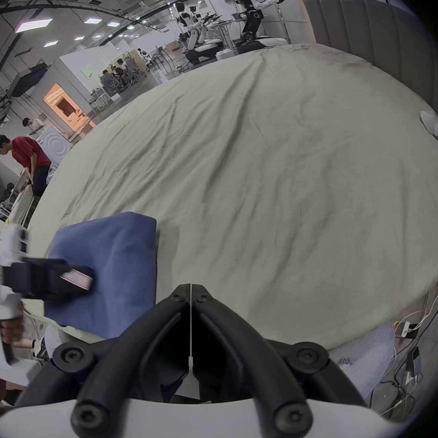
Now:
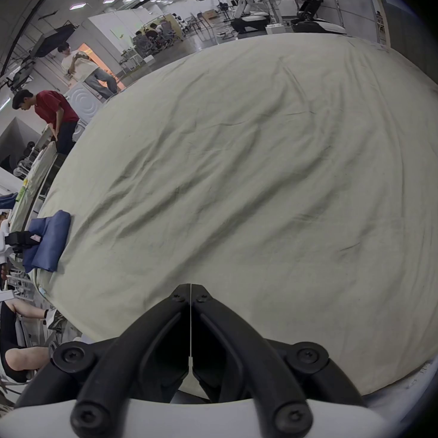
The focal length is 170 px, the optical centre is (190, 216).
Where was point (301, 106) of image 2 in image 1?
[160, 144]
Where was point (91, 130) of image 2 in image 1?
[57, 176]
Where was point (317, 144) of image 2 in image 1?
[153, 171]
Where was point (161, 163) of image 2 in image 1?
[83, 202]
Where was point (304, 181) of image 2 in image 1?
[135, 200]
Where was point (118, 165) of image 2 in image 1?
[65, 206]
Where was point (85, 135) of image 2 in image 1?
[52, 181]
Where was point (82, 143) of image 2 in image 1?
[50, 188]
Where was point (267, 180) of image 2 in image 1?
[119, 204]
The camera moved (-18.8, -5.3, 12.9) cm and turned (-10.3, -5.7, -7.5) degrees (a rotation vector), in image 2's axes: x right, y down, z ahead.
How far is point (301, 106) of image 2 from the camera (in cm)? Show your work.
Match in image 1: (160, 144)
Lens distortion: too large to triangulate
Depth by eye ≈ 19.7 cm
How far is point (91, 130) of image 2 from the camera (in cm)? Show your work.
Match in image 1: (57, 176)
Lens distortion: too large to triangulate
Depth by eye ≈ 70.6 cm
